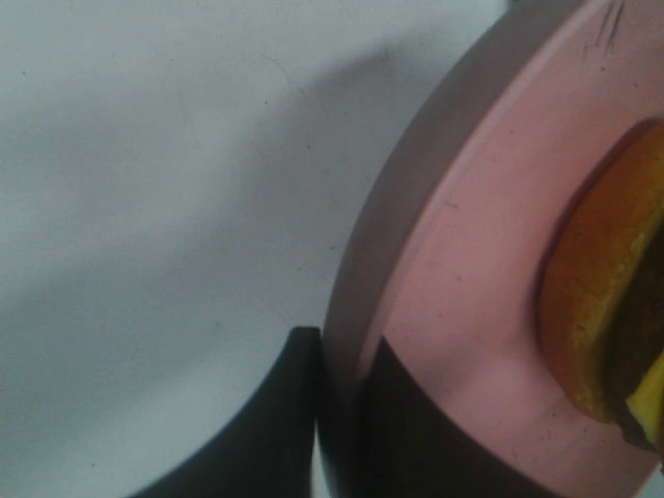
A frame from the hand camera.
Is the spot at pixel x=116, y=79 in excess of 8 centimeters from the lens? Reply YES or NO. YES
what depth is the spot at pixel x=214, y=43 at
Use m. It's about 0.215 meters away.
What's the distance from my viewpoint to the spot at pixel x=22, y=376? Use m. Approximately 0.209 meters.
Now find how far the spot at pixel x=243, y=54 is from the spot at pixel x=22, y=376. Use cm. Estimated: 15.9 centimeters.
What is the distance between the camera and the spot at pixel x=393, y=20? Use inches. 10.4 inches.
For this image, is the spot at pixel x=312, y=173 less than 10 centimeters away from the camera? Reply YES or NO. NO
